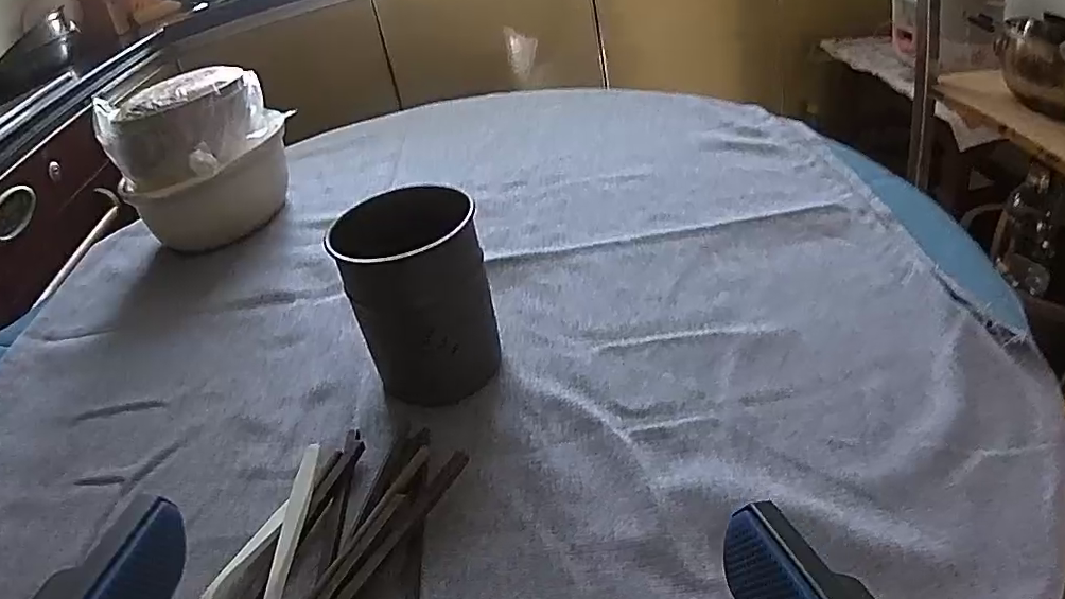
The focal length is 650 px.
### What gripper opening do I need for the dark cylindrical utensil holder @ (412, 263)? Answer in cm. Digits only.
7.3

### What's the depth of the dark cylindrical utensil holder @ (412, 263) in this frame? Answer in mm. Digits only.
316

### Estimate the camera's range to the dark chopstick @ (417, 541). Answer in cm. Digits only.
29.7

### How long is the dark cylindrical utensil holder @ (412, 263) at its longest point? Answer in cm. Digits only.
12.6

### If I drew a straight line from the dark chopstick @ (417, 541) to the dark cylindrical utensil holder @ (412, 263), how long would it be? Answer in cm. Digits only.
13.4

